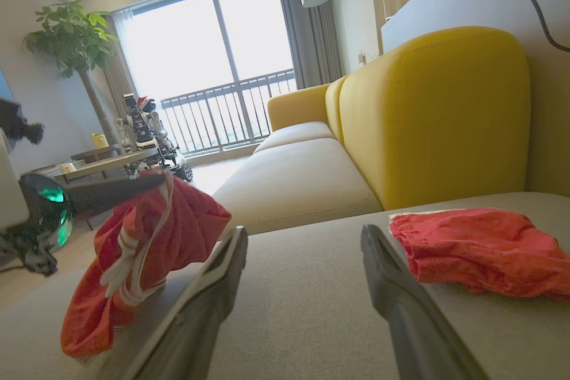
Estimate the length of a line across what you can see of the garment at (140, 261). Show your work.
True size ≈ 21.7 cm
Endpoints: (75, 358), (192, 186)
Size in the image = √((192 − 75)² + (358 − 186)²) = 208 px
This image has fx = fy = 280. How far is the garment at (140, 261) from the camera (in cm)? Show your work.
Distance from the camera = focal length × true size ÷ size in the image = 280 × 21.7 ÷ 208 = 29.2 cm
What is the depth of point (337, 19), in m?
3.09
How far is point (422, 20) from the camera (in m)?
1.06
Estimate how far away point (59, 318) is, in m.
0.41
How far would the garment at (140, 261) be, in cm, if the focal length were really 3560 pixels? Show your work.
Distance from the camera = focal length × true size ÷ size in the image = 3560 × 21.7 ÷ 208 = 371.4 cm
